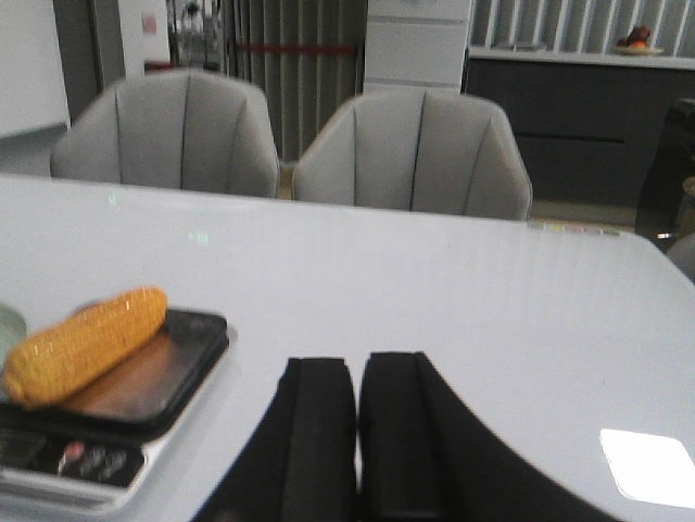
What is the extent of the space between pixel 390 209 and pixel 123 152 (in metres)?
0.62

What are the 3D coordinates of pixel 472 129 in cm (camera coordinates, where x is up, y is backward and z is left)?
(24.7, -112.1, -26.9)

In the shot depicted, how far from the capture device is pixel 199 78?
1.23 metres

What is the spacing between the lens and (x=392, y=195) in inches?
47.12

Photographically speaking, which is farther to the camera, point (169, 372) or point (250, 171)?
point (250, 171)

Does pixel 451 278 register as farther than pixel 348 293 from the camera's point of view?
Yes

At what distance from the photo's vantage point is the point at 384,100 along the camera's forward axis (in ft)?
3.85

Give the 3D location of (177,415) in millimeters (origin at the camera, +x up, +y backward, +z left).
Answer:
(-114, -366, 114)

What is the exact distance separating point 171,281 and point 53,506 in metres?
0.34

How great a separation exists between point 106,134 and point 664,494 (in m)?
1.19

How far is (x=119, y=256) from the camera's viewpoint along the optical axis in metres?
0.69

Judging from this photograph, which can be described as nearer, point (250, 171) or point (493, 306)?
point (493, 306)

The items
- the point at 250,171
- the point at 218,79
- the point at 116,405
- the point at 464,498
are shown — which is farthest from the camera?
the point at 218,79

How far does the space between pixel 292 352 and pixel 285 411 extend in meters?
0.41

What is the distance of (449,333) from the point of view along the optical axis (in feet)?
1.77

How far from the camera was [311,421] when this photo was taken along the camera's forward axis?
91mm

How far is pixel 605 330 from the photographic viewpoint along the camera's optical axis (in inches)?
22.02

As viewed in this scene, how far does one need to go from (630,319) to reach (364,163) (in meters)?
0.70

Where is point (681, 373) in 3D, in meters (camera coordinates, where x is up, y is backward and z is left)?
(-0.114, -0.492, -0.307)

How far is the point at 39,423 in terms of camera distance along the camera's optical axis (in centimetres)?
36.1

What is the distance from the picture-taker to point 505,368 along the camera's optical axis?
1.605ft

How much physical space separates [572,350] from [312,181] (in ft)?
2.34

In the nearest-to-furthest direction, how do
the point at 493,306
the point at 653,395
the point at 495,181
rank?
the point at 653,395, the point at 493,306, the point at 495,181
